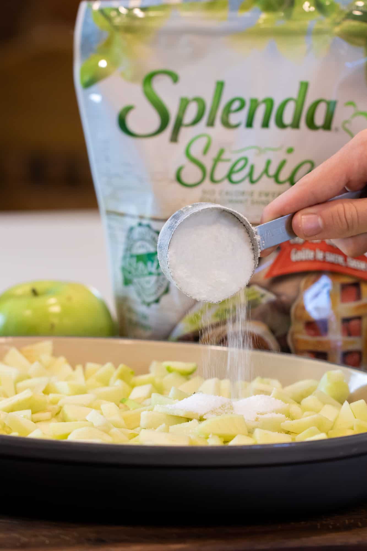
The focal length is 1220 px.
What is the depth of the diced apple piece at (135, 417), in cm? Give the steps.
Opposite edges: (121, 417), (150, 407)
Physical size ≈ 1.9 cm
Size in the image = √((150 - 121)² + (417 - 407)²) = 31 px
Depth = focal length · physical size / size in the image = 1220 · 1.9 / 31 = 74.8 cm
